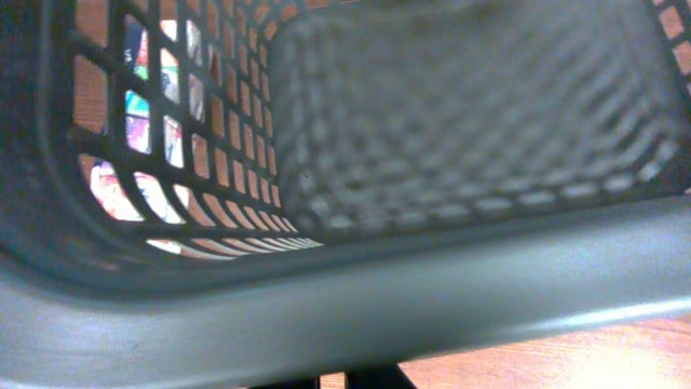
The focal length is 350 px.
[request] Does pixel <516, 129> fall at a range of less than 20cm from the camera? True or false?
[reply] False.
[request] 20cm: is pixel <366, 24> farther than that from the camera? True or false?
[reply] True.
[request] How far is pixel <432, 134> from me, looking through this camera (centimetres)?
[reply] Roughly 32.0cm.
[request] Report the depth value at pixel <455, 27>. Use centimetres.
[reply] Roughly 34.2cm.
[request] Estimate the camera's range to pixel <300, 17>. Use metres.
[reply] Roughly 0.356m.
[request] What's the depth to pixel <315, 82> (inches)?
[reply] Roughly 13.3in.
